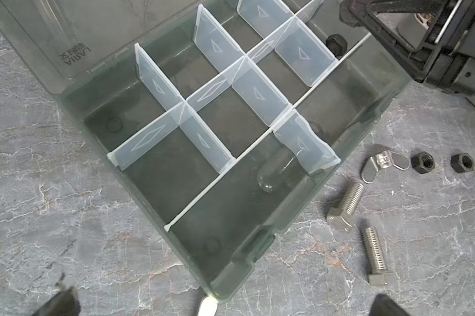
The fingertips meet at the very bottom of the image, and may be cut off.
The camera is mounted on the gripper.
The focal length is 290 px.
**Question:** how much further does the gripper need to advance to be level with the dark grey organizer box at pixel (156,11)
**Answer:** 292 millimetres

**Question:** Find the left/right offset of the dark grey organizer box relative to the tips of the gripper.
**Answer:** 69 millimetres left

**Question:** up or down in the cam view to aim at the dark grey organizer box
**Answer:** up

